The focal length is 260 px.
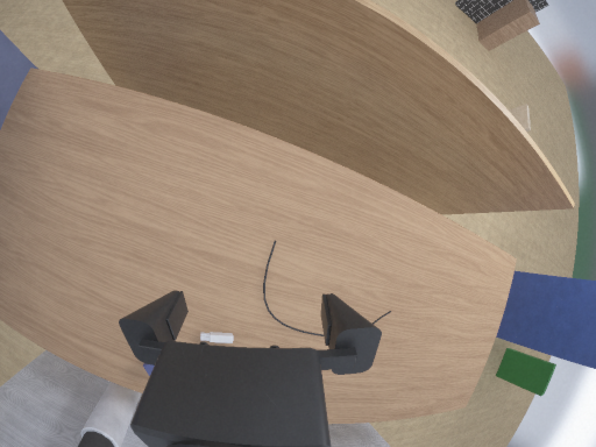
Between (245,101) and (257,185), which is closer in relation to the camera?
(257,185)

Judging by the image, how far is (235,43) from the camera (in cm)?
41.8

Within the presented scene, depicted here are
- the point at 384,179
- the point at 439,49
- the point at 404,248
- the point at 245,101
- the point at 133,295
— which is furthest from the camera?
the point at 384,179

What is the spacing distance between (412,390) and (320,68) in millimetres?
741

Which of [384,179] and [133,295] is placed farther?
[384,179]

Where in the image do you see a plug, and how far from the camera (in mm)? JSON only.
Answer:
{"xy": [217, 336], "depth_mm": 381}

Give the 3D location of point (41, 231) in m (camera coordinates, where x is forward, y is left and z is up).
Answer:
(0.305, 0.447, -0.013)

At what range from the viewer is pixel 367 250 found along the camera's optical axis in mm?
471

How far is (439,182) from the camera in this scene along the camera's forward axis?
0.750 m

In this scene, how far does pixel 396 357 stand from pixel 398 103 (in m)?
0.531

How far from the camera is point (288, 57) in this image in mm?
431

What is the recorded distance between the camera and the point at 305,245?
17.24 inches

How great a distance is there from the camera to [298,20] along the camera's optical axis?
328 mm

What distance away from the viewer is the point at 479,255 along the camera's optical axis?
22.40 inches

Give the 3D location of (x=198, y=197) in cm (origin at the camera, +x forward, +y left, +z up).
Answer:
(39.0, 15.5, 4.1)

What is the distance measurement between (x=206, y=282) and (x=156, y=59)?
1.844ft

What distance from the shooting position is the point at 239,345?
1.327 ft

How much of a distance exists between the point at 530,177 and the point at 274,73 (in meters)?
0.665
